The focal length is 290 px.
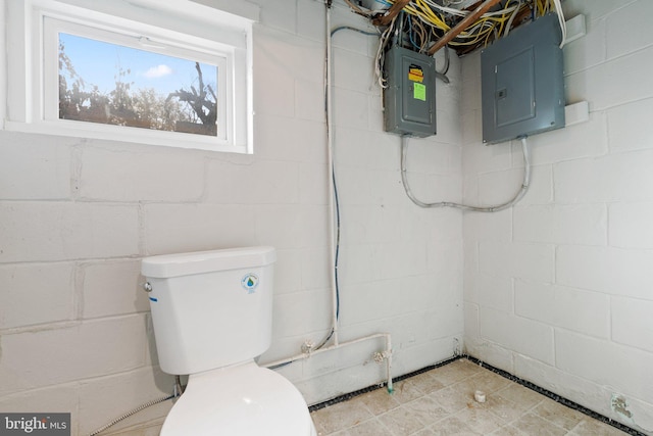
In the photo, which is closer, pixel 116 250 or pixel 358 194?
pixel 116 250

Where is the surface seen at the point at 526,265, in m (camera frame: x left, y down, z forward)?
(-1.08, 0.26, 1.55)

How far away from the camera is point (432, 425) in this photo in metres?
1.25

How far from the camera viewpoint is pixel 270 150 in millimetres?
1307

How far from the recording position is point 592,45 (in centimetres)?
130

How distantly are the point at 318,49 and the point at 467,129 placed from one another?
107cm

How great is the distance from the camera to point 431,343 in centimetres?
174

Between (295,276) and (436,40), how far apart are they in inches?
61.2

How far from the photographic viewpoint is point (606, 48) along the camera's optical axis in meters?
1.26

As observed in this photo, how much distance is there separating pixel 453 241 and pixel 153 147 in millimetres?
1700

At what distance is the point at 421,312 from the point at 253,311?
3.53 feet

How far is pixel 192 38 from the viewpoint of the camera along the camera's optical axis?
1232 millimetres

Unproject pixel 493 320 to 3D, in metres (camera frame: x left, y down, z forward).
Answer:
(-0.98, 0.60, 1.70)

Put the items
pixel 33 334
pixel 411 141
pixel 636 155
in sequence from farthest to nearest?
pixel 411 141
pixel 636 155
pixel 33 334

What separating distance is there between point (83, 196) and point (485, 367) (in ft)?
7.05

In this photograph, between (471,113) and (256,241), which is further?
(471,113)

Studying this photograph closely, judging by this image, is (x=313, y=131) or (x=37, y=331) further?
(x=313, y=131)

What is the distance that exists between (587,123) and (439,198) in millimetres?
749

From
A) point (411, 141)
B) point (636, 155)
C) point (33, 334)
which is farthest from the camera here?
point (411, 141)

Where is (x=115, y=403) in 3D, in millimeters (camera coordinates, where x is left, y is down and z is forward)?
(761, 671, 1045)

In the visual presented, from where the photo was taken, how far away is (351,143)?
1496 millimetres

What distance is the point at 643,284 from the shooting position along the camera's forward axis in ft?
3.84

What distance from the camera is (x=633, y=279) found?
1.20m
